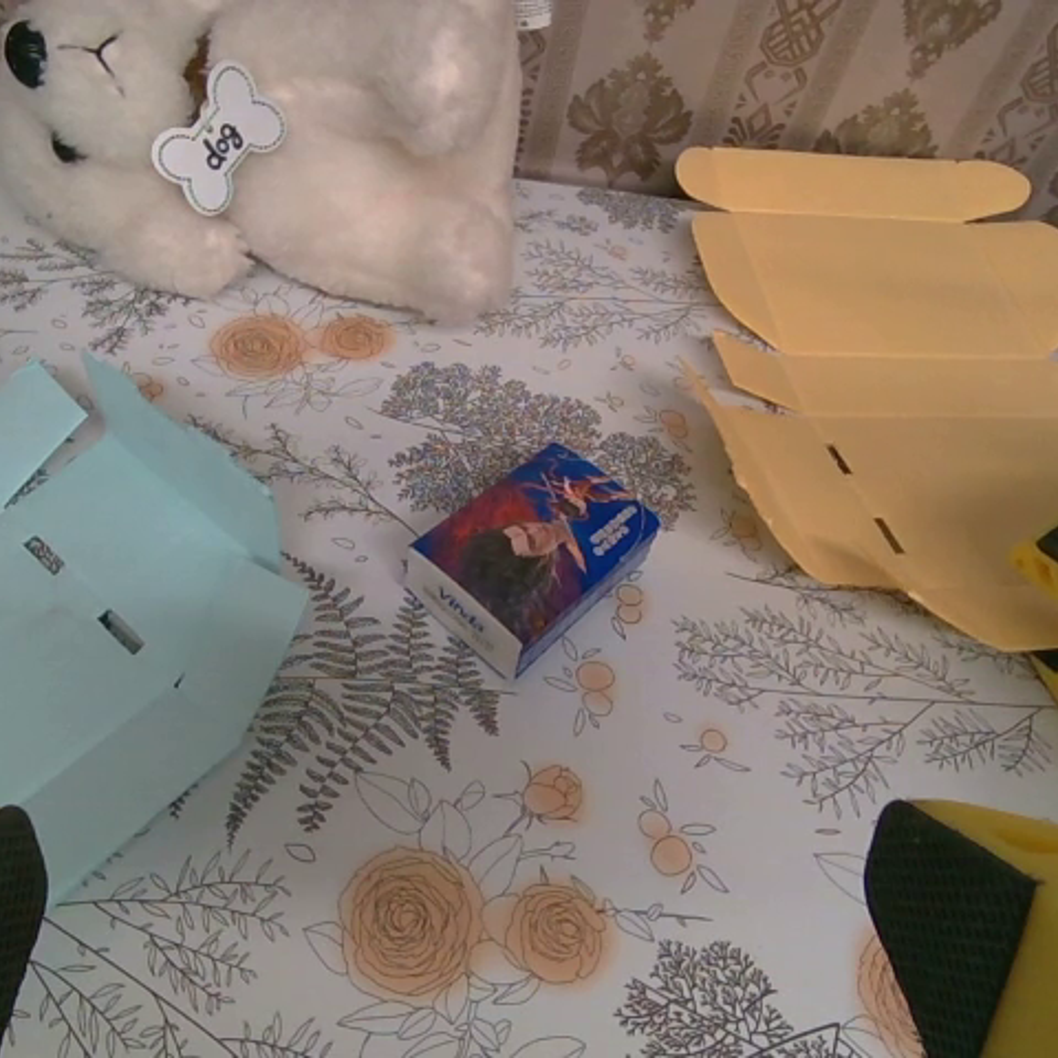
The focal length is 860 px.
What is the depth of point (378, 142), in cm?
32.2
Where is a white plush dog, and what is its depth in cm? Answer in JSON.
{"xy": [322, 133], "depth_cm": 32.3}
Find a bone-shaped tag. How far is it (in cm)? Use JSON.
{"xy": [217, 144], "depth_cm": 32.9}
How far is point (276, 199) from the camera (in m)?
0.344
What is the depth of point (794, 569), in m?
0.326
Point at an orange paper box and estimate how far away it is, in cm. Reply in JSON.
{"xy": [895, 419], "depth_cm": 38.4}
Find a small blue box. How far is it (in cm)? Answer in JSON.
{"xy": [532, 552], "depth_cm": 28.1}
